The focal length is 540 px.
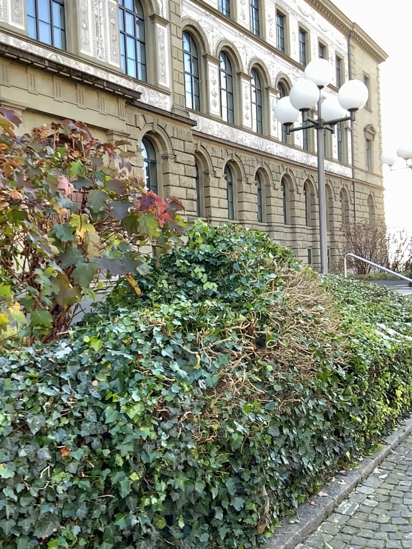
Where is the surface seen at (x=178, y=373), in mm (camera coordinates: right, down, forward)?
(-138, 504, 2743)

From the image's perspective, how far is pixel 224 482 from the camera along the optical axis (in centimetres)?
292

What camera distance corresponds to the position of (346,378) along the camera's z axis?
15.0ft

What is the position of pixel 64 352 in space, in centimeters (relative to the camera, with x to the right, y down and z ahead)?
(-66, 37, 249)

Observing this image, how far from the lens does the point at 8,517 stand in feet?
6.16

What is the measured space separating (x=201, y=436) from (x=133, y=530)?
0.58 metres

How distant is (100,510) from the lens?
2.24 m

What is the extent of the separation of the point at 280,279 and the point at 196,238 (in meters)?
0.70

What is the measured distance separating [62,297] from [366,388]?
10.1ft

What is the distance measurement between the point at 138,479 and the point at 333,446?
2149 mm

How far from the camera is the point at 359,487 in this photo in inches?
157

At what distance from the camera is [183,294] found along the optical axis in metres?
3.42

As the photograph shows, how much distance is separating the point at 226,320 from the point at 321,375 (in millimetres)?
1167

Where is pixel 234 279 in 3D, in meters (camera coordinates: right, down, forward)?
(0.20, 0.03, 3.79)

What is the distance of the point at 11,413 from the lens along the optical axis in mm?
2037

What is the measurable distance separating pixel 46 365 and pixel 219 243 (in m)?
1.96

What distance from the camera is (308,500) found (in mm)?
3716

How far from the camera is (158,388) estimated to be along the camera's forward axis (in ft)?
8.56
